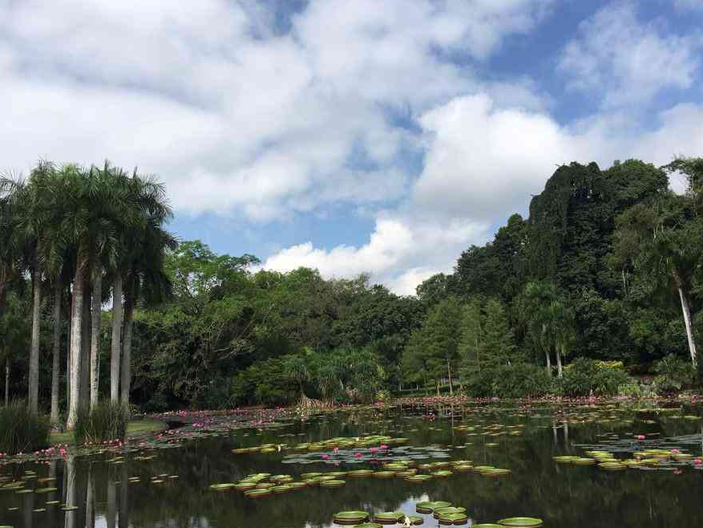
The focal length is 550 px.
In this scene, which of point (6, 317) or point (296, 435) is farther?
point (6, 317)

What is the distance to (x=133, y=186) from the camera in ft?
71.0

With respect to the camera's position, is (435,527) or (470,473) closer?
(435,527)

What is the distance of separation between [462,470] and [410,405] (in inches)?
846

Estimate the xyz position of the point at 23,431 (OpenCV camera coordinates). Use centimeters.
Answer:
(-761, 389, 1293)

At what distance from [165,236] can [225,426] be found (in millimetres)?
9264

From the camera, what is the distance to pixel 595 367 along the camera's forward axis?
2645 cm

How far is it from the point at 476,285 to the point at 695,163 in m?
20.9

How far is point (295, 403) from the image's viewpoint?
104ft

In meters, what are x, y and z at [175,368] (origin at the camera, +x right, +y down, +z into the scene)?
(-9.58, 5.70, 30.20)

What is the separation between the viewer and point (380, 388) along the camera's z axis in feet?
110

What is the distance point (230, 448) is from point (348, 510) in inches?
291

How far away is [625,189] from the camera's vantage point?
1762 inches

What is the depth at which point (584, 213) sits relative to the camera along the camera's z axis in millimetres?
44590

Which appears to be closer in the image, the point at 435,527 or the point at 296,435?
the point at 435,527

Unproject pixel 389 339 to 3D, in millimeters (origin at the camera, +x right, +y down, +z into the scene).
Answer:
(2859, 5581, 41075)

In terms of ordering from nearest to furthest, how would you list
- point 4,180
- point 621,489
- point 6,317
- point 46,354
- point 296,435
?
point 621,489 < point 296,435 < point 4,180 < point 6,317 < point 46,354

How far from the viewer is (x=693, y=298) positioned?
95.6 feet

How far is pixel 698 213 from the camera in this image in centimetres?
3343

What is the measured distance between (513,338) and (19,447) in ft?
102

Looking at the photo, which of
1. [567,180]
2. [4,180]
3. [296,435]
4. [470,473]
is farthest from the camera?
[567,180]

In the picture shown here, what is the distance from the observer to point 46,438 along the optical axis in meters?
13.7

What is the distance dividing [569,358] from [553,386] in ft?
40.3
